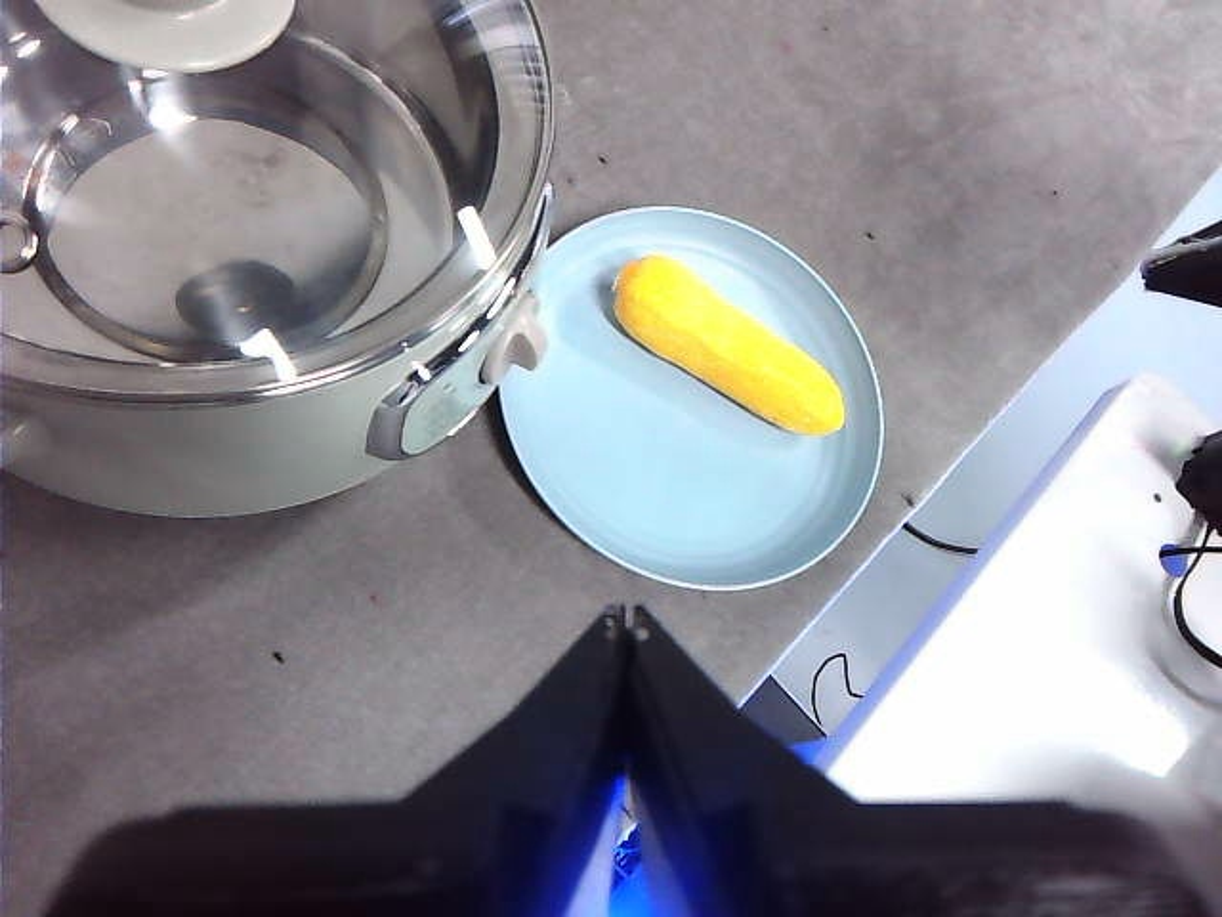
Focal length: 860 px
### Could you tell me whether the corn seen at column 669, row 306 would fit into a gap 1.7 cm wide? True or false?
False

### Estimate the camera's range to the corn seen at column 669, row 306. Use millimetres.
410 mm

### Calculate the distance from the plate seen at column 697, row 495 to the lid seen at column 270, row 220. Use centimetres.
22.5 cm

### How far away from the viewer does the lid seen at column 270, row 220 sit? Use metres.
0.370 m

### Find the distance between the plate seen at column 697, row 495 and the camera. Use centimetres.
41.5 cm

